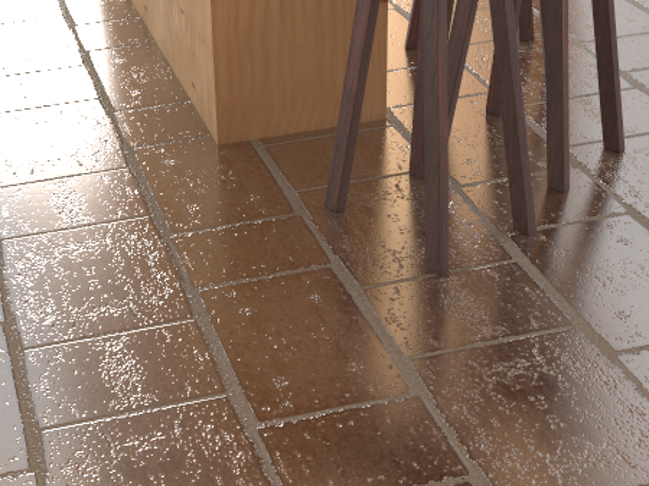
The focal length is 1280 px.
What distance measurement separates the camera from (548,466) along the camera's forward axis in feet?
8.51

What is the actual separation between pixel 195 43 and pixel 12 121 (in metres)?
0.64

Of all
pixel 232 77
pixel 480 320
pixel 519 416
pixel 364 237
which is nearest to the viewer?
pixel 519 416

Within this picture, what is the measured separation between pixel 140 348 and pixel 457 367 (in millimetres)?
710

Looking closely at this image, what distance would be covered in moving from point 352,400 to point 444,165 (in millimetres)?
652

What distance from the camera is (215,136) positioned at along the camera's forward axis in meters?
3.82

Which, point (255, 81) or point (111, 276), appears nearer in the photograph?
point (111, 276)

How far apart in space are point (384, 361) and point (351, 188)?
2.65 ft

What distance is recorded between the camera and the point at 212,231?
3374mm

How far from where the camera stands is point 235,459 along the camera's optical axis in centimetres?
260

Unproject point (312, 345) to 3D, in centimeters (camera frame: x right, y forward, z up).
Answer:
(-3, 293, -23)

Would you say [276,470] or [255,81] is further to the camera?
[255,81]

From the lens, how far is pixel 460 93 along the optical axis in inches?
162

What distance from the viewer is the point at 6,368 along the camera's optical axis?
285cm

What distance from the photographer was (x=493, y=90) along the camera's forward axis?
3.93 m

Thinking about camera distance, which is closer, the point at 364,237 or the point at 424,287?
the point at 424,287

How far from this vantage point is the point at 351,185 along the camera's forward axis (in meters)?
3.59

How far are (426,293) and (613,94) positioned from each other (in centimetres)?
95

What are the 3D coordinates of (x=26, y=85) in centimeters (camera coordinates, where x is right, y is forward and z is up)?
(-100, 421, 53)

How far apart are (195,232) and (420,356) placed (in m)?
0.77

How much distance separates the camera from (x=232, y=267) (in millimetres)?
3220

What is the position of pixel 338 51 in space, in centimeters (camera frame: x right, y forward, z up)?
(4, 379, 57)

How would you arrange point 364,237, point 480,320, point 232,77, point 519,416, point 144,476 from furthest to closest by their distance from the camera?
point 232,77 > point 364,237 > point 480,320 > point 519,416 > point 144,476
